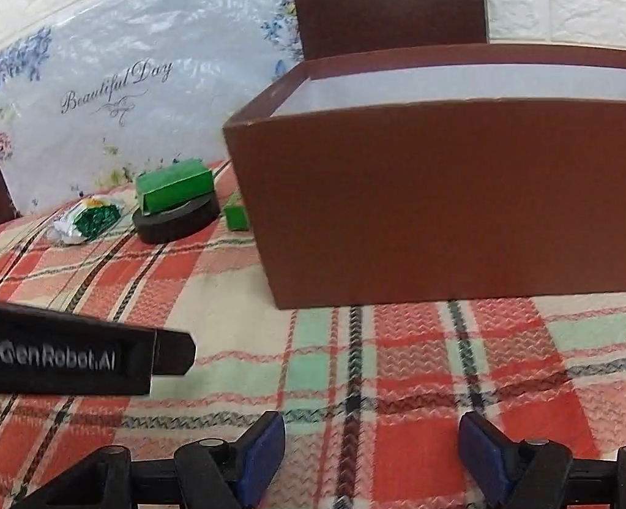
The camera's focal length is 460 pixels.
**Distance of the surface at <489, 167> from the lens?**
About 0.167m.

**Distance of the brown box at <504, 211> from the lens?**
About 0.176m.

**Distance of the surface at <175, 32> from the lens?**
About 0.458m.

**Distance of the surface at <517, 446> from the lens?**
About 0.088m.

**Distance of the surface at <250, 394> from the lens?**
About 0.184m.

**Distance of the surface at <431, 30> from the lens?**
About 0.434m.

